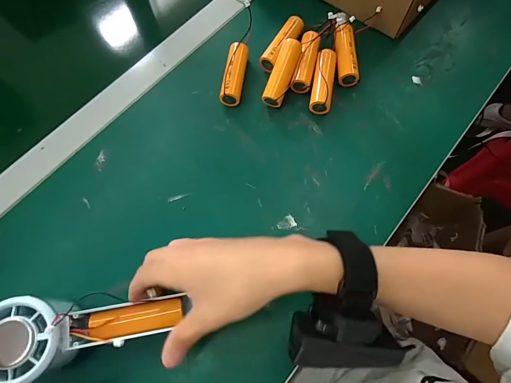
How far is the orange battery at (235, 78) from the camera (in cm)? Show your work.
Edge pixels: (239, 42), (228, 106)
Actual size: about 7.3 cm
Size in pixels = sqrt((239 - 228)^2 + (106 - 42)^2) = 65 px
Focal length: about 320 px
Distance from the camera = focal length * actual size / size in pixels = 320 * 7.3 / 65 = 35.9 cm
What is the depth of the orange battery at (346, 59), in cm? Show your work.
Edge pixels: (342, 24), (350, 86)
Actual size: about 7.2 cm
Size in pixels = sqrt((350 - 342)^2 + (86 - 24)^2) = 63 px
Distance from the camera = focal length * actual size / size in pixels = 320 * 7.2 / 63 = 36.6 cm
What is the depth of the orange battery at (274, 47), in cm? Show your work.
Edge pixels: (300, 18), (263, 70)
Actual size: about 7.4 cm
Size in pixels = sqrt((300 - 263)^2 + (70 - 18)^2) = 64 px
Distance from the camera = focal length * actual size / size in pixels = 320 * 7.4 / 64 = 37.0 cm
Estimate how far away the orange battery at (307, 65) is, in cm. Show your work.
Edge pixels: (314, 31), (298, 93)
Actual size: about 7.2 cm
Size in pixels = sqrt((314 - 298)^2 + (93 - 31)^2) = 64 px
Distance from the camera = focal length * actual size / size in pixels = 320 * 7.2 / 64 = 36.0 cm
